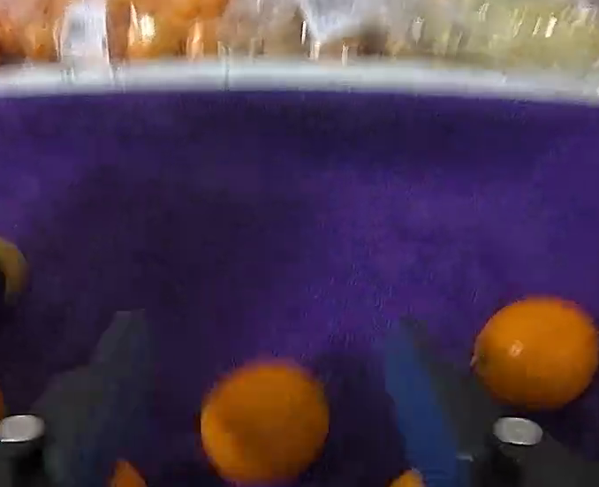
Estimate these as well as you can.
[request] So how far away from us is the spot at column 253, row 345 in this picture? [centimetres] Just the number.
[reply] 17.6
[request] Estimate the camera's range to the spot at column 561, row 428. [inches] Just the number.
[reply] 5.4
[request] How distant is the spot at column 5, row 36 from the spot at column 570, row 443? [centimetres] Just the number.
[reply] 41.6
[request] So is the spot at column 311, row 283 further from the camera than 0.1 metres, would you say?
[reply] Yes.
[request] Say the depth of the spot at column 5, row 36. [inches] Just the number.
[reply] 13.4
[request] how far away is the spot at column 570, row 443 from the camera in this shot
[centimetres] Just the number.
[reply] 13.4
